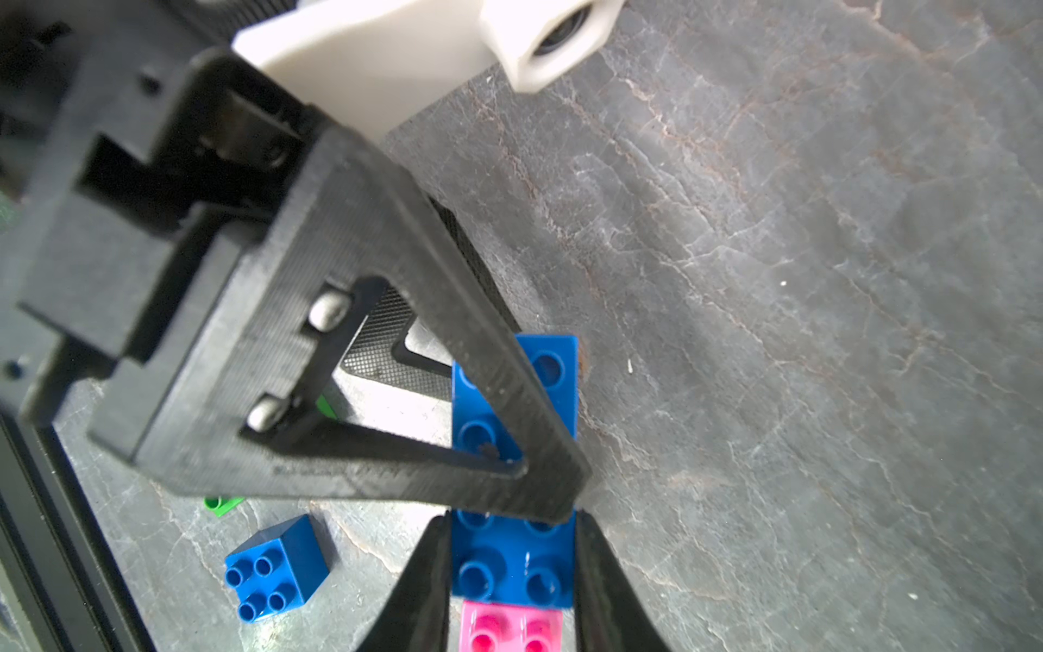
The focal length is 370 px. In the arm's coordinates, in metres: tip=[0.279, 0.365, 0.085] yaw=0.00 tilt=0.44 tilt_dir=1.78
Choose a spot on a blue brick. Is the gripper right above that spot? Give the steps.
Blue brick: at (514, 564)
Spot straight below the gripper: (514, 534)
Offset right in the picture ≈ 0.000 m
Offset up in the picture ≈ -0.003 m
Picture right, in the arm's axes = (cos(yaw), sin(yaw)) = (cos(0.00), sin(0.00)) = (1.000, 0.000)
Picture up, in the arm's axes = (-sin(yaw), cos(yaw)) = (0.000, 1.000)
Move = offset right · picture right + offset up · picture up = 0.000 · (1.000, 0.000) + (-0.003) · (0.000, 1.000) = (0.000, -0.003) m
Goal = tip + move = (0.279, 0.365) + (0.000, -0.003) = (0.279, 0.362) m
Length of the move = √(0.000² + (-0.003)²) = 0.003 m
Lined up (within 0.02 m)? 0.003 < 0.02, so yes
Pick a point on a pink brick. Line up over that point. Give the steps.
Pink brick: at (511, 626)
Spot straight below the gripper: (514, 534)
Offset right in the picture ≈ -0.001 m
Offset up in the picture ≈ -0.021 m
Picture right, in the arm's axes = (cos(yaw), sin(yaw)) = (cos(0.00), sin(0.00)) = (1.000, 0.000)
Picture up, in the arm's axes = (-sin(yaw), cos(yaw)) = (0.000, 1.000)
Move = offset right · picture right + offset up · picture up = -0.001 · (1.000, 0.000) + (-0.021) · (0.000, 1.000) = (-0.001, -0.021) m
Goal = tip + move = (0.279, 0.365) + (-0.001, -0.021) = (0.278, 0.344) m
Length of the move = √((-0.001)² + (-0.021)²) = 0.021 m
Lined up before the move (within 0.02 m)? 0.021 ≥ 0.02, so no
